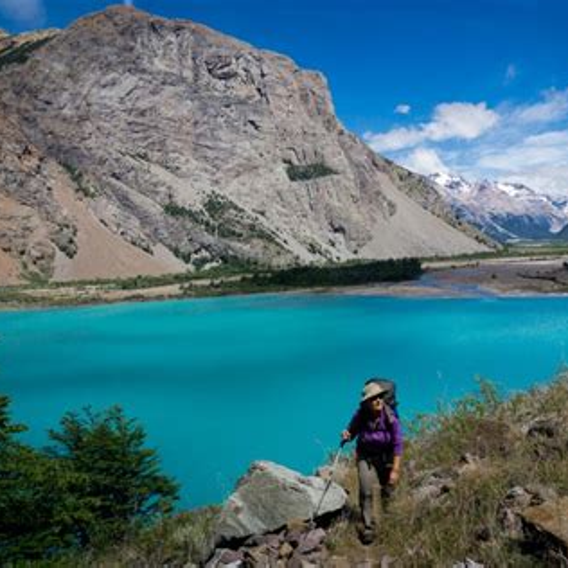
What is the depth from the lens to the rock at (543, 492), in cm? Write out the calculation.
Edge pixels: (527, 491), (556, 491)
Actual size parallel to the image plane ≈ 23.4 cm
Size in pixels = 556 − 527 = 29 px
Focal length ≈ 560 px
Distance from the camera = focal length × actual size / size in pixels = 560 × 23.4 / 29 = 451.9 cm
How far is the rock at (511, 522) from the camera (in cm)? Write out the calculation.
Edge pixels: (511, 509), (511, 539)
Actual size parallel to the image plane ≈ 22.7 cm
Size in pixels = 539 − 509 = 30 px
Distance from the camera = focal length × actual size / size in pixels = 560 × 22.7 / 30 = 423.7 cm
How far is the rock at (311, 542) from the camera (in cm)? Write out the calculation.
Edge pixels: (321, 528), (302, 553)
Actual size parallel to the image plane ≈ 29.0 cm
Size in pixels = √((321 − 302)² + (553 − 528)²) = 31 px
Distance from the camera = focal length × actual size / size in pixels = 560 × 29.0 / 31 = 523.9 cm
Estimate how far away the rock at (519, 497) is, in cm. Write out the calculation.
Edge pixels: (504, 497), (532, 497)
Actual size parallel to the image plane ≈ 22.7 cm
Size in pixels = 532 − 504 = 28 px
Distance from the camera = focal length × actual size / size in pixels = 560 × 22.7 / 28 = 454.0 cm
